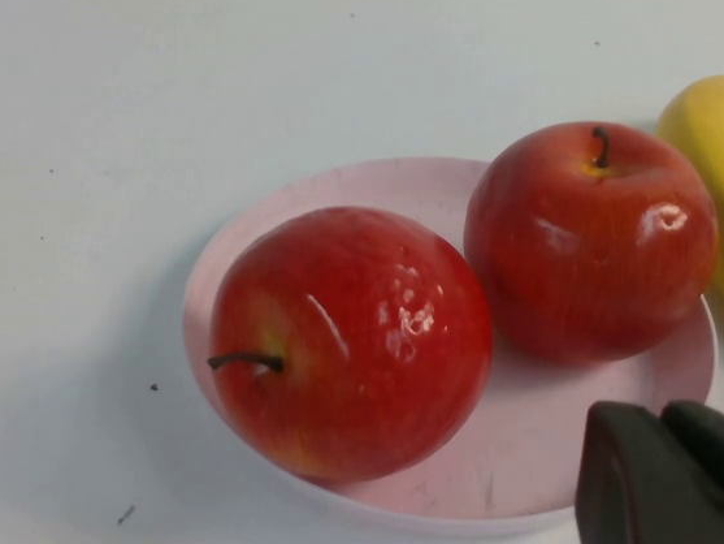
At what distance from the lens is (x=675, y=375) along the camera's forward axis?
0.27 m

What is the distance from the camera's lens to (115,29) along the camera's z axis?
487 millimetres

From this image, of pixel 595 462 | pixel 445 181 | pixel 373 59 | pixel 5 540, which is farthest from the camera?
pixel 373 59

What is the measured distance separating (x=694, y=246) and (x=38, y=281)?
244mm

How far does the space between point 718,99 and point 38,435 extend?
0.30 meters

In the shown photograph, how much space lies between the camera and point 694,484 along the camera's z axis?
3.39 inches

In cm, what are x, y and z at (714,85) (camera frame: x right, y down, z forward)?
(15.3, -8.1, 35.1)

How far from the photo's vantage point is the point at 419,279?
206 mm

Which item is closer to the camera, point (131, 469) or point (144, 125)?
point (131, 469)

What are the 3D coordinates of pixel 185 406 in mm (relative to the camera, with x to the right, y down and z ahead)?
(-61, 47, 270)

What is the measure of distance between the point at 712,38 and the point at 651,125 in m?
0.11

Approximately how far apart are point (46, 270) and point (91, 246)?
0.02 metres

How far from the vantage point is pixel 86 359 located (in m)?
0.29

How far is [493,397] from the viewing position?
27.1 cm

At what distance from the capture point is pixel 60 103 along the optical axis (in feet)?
1.38

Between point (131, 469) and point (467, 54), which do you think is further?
point (467, 54)

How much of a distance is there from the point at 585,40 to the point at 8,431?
381 mm

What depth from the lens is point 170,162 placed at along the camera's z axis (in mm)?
381

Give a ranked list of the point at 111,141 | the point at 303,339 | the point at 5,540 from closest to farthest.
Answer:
the point at 303,339
the point at 5,540
the point at 111,141

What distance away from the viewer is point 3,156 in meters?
0.38

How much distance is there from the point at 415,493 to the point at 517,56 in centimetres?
30.0

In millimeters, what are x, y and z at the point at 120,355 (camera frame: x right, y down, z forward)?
(-89, 31, 287)

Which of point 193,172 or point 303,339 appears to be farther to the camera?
point 193,172
